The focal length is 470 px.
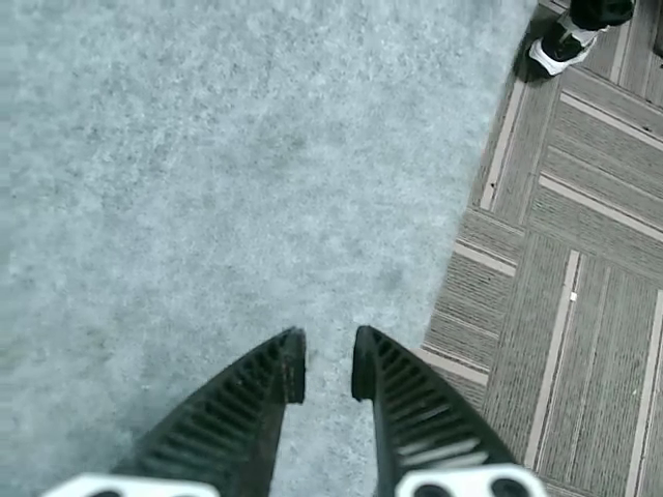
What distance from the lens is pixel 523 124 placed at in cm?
111.5

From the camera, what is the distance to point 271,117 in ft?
0.626

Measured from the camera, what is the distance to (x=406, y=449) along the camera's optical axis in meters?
0.084

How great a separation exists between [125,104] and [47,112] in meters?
0.027

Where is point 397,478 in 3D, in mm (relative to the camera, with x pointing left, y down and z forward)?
(-9, 39, 79)

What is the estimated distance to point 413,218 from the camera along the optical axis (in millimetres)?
196

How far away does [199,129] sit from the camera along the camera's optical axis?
0.183 meters

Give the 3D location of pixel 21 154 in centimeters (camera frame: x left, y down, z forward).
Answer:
(11.5, -3.4, 16.7)

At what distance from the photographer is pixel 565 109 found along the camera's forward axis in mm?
1148

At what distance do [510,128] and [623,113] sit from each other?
33.9cm

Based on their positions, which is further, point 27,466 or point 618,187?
point 618,187

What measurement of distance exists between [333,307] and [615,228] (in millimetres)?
1141

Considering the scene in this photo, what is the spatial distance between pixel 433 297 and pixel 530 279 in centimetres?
92.5

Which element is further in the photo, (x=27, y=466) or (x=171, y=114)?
(x=171, y=114)

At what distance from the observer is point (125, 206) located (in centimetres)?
17.2

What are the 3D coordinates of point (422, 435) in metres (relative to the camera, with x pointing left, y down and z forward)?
(-0.015, 0.035, 0.087)

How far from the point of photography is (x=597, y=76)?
1.189m

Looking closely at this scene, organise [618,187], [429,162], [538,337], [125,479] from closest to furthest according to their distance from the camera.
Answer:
[125,479], [429,162], [538,337], [618,187]

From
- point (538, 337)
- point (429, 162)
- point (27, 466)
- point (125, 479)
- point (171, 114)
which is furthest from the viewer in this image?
point (538, 337)

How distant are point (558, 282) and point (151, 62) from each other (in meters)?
1.039

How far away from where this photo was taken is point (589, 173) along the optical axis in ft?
3.699

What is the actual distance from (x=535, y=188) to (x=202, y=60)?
40.56 inches
